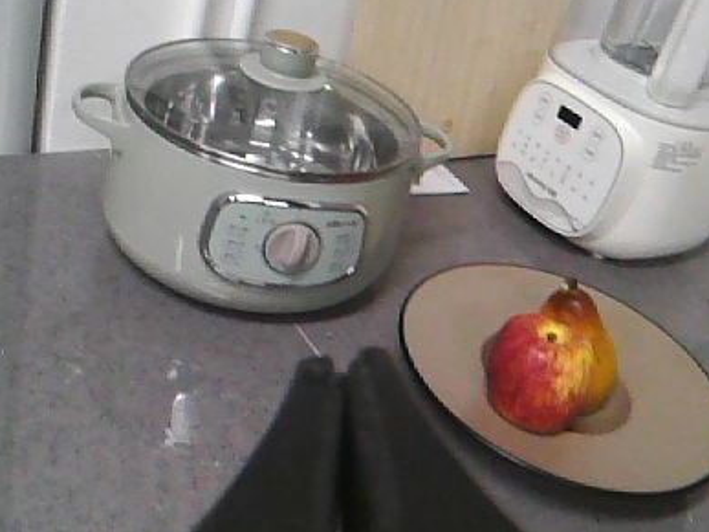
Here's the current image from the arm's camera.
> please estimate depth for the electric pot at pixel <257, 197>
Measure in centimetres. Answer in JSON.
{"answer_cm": 63.5}
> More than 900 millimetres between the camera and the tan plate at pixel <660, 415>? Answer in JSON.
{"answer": false}
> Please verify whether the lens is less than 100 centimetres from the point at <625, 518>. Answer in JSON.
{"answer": true}
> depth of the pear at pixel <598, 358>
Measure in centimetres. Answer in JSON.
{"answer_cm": 64.5}
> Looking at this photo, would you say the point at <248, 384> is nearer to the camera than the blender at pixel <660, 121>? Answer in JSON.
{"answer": true}
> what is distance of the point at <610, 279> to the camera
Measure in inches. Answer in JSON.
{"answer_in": 35.3}
